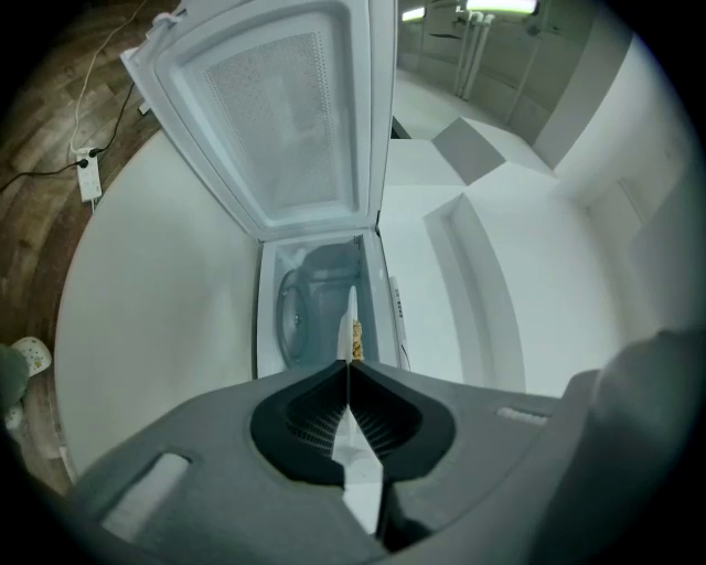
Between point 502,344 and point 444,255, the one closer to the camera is point 502,344.
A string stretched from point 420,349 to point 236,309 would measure 58.2 cm.
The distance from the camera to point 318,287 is 56.3 cm.
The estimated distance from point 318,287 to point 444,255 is 55.2 cm.
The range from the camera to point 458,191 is 59.6 cm.
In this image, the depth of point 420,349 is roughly 56.1 cm.
